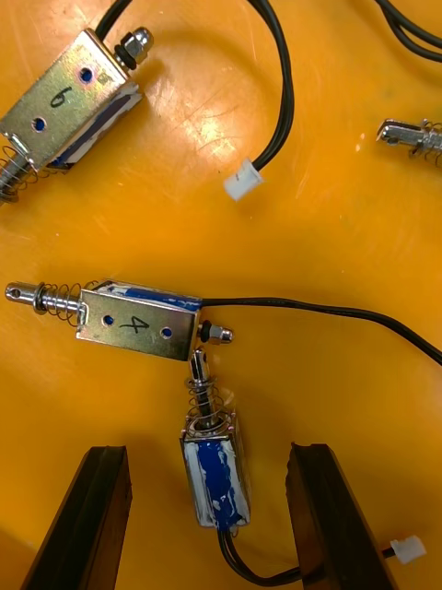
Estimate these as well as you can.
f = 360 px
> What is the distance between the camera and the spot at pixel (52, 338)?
10.7 cm
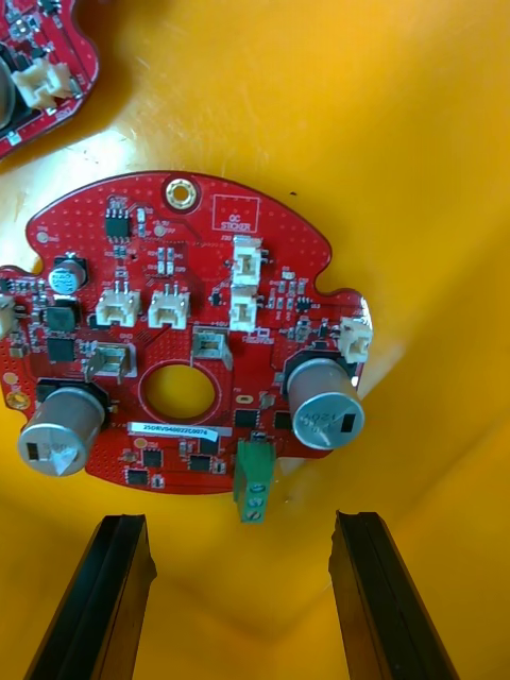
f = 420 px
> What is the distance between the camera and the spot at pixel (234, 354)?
10.4 cm
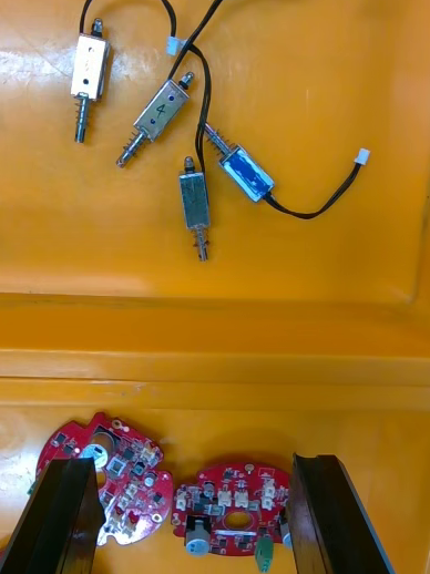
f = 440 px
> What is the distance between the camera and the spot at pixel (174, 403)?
21.1 cm
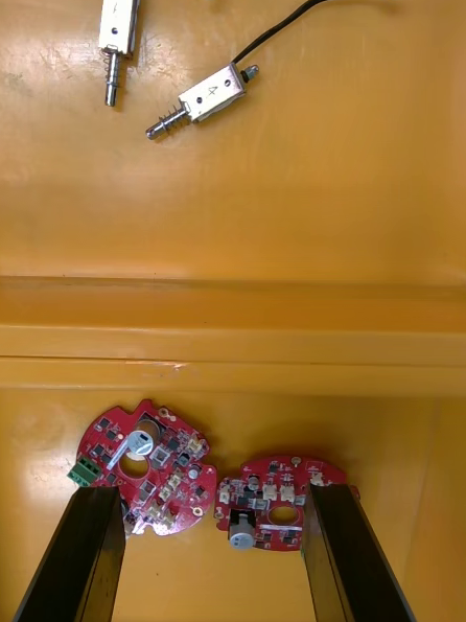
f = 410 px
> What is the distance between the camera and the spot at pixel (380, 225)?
22.4 cm
